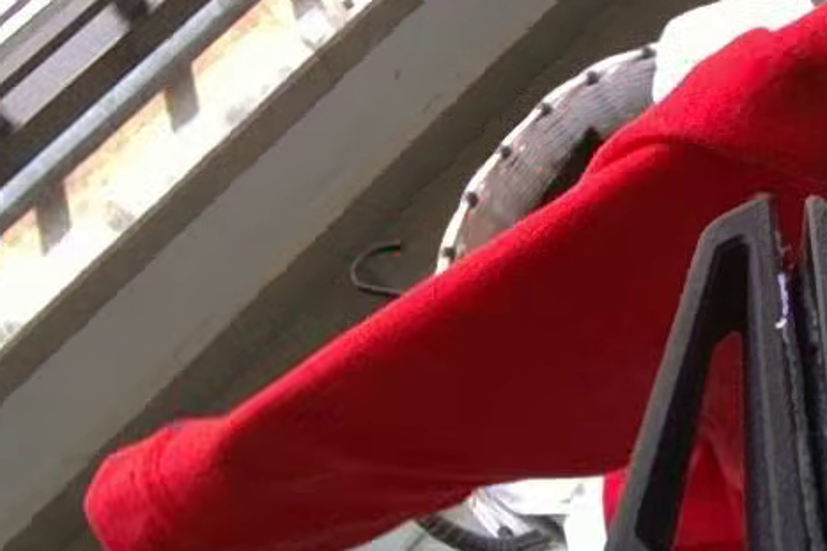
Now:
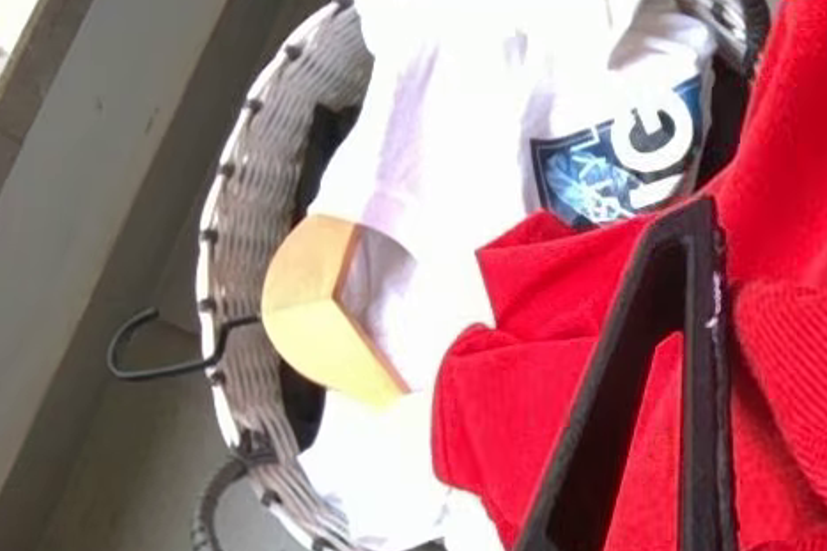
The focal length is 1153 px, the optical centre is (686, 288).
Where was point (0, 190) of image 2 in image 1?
[306, 112]
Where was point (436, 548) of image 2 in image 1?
[555, 524]
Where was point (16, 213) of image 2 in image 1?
[307, 136]
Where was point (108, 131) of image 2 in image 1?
[398, 99]
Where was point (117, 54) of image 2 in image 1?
[432, 39]
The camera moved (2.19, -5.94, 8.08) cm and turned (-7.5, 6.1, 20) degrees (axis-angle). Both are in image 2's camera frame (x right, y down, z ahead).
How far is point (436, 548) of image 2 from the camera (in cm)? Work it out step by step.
In image 1: (555, 524)
Lens distortion: small
Without the rotation = (555, 524) rotated by (7.5, -6.1, -20) degrees = (498, 426)
Parallax in y = 426 - 548 = -122 px
Pixels from centre = 426 - 288 = 138 px
Depth = (focal length × move down - pixels from centre × move ahead) / parallax = (1153 × (-5.94) - 138 × 8.08) / (-122) = (-6848.82 - 1115.04) / (-122) = -7963.86 / (-122) = 65.3 cm
